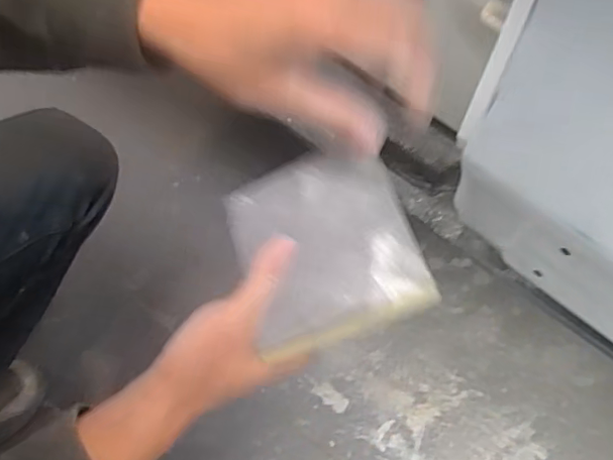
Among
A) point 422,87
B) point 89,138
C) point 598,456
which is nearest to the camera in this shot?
point 422,87

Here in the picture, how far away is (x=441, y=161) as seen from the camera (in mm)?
497

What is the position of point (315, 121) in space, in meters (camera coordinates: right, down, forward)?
(0.005, -0.059, 0.311)

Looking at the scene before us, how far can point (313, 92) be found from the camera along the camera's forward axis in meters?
0.299

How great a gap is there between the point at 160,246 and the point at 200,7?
2.035 ft

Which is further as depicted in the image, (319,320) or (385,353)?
(385,353)

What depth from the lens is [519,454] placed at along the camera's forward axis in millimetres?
728

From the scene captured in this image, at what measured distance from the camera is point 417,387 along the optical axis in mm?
772

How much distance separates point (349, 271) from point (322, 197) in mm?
56

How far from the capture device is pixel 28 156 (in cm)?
56.6

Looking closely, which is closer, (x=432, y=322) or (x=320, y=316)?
(x=320, y=316)

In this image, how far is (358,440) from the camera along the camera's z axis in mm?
745

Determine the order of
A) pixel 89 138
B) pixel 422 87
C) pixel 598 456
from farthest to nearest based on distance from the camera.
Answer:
1. pixel 598 456
2. pixel 89 138
3. pixel 422 87

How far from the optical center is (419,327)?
805mm

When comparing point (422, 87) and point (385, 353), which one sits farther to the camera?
point (385, 353)

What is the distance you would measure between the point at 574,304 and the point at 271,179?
25.8 cm

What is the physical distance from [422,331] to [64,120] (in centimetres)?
52.7

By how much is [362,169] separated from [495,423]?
0.553 meters

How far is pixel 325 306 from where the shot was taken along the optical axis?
300 millimetres

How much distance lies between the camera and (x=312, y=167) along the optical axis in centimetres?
35.3

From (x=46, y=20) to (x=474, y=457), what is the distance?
688 mm

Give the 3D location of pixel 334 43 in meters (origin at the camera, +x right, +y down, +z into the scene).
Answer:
(0.014, -0.090, 0.279)

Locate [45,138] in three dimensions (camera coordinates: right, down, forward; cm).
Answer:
(-25.1, -8.8, 57.4)
